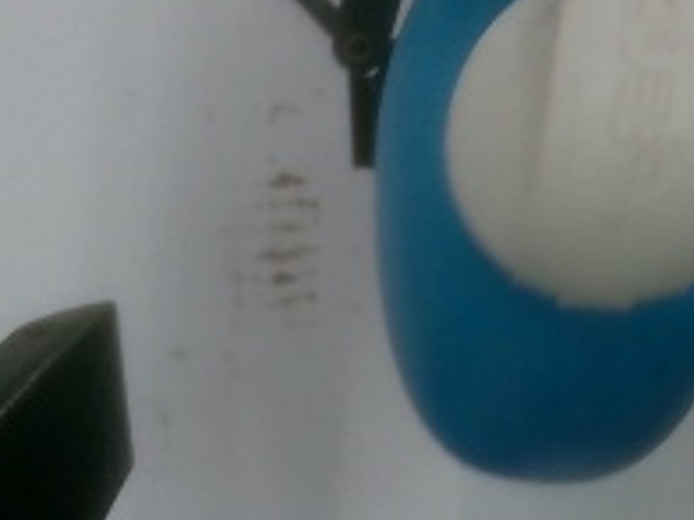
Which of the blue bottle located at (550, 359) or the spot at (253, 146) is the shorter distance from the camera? The blue bottle located at (550, 359)
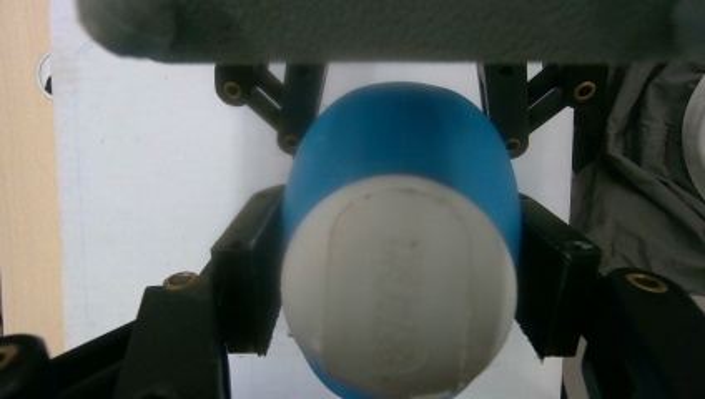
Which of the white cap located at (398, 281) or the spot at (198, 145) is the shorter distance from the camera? The white cap located at (398, 281)
